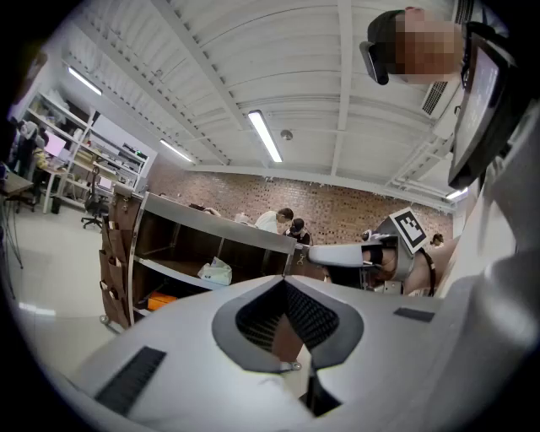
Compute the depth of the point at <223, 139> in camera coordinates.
It's roughly 2.67 metres from the lens.

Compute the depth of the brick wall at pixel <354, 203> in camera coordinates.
It's roughly 2.43 metres from the lens.

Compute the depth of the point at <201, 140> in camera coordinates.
It's roughly 2.58 metres from the lens.

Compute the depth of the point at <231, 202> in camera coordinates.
It's roughly 3.07 metres from the lens.

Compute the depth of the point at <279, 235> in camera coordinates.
It's roughly 0.59 metres from the lens.

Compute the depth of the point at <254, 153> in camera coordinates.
It's roughly 2.99 metres from the lens.

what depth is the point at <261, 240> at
Maybe 0.57 metres.

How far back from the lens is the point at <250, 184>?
It's roughly 3.13 metres from the lens.

